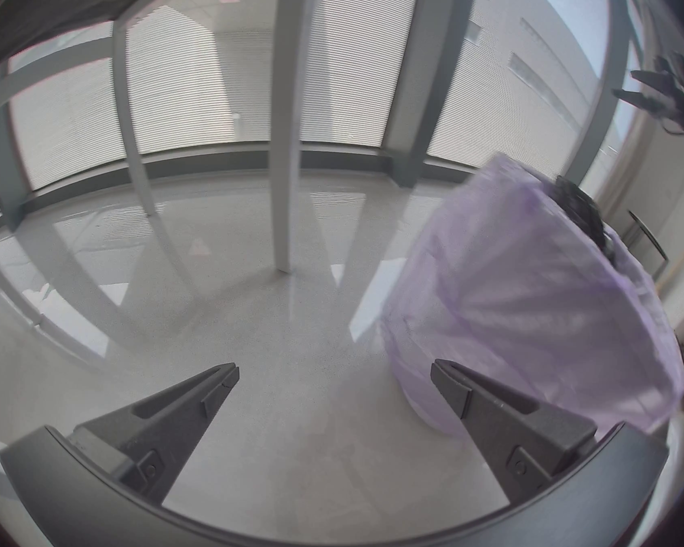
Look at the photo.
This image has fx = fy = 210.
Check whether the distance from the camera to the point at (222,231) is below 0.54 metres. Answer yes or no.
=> Yes.
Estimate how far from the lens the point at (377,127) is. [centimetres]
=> ~58.5 centimetres.
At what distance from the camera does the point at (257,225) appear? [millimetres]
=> ~380 millimetres.
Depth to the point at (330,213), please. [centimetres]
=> ~44.4 centimetres.
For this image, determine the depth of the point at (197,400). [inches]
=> ~2.4 inches.
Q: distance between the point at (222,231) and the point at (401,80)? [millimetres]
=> ~630 millimetres.
